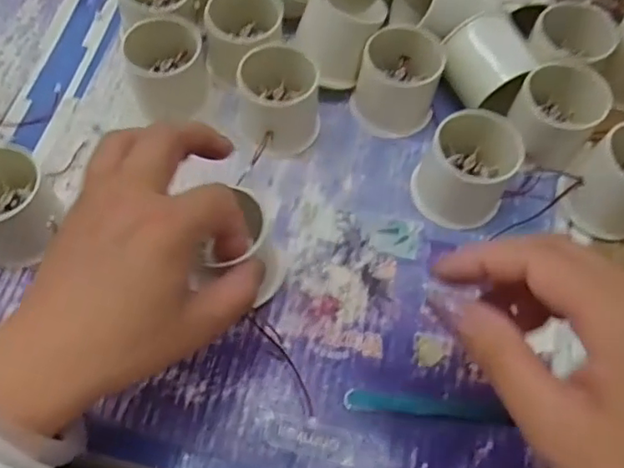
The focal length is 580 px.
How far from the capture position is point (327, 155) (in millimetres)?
395

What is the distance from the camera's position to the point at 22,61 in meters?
0.418

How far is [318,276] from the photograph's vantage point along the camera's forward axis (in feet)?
1.151

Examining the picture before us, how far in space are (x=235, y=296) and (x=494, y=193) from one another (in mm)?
180

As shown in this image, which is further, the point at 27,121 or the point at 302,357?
the point at 27,121

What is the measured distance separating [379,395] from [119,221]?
0.170 metres

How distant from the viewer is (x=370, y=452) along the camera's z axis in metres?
0.305

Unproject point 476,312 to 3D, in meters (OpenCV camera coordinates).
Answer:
(0.063, 0.031, 0.231)

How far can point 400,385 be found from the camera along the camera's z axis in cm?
32.3

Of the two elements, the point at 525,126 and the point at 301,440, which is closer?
the point at 301,440

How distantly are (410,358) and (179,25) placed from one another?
255 mm

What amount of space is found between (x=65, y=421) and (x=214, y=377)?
0.337ft

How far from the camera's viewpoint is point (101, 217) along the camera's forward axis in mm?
241

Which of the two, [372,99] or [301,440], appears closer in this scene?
[301,440]

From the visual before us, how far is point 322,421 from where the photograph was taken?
1.019ft

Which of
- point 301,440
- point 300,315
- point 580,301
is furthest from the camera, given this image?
point 300,315

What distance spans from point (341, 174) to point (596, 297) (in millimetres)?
211

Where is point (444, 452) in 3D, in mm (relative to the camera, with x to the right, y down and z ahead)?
(68, 113, 307)

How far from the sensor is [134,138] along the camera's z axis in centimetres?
26.6

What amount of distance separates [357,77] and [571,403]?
259 mm

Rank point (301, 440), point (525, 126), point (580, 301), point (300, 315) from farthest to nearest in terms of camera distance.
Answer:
point (525, 126) → point (300, 315) → point (301, 440) → point (580, 301)

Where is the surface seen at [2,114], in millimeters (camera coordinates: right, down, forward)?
(-215, -84, 395)

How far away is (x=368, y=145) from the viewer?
403mm
